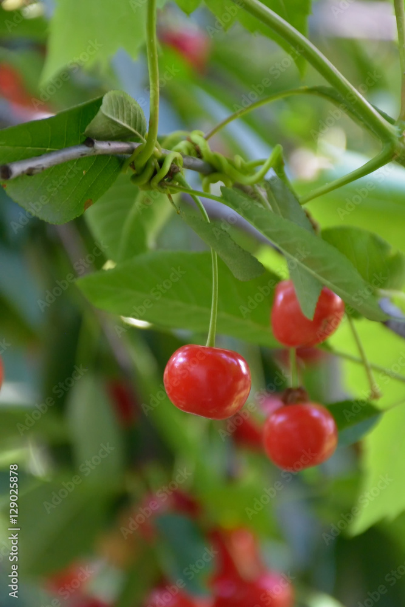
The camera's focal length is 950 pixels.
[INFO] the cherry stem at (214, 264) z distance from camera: 22.4 cm.
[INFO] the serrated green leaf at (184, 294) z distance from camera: 26.6 cm.
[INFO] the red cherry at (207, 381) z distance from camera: 21.9 cm.
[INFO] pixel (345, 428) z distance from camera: 27.7 cm.
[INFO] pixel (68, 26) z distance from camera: 32.5 cm.
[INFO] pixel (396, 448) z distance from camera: 33.6 cm.
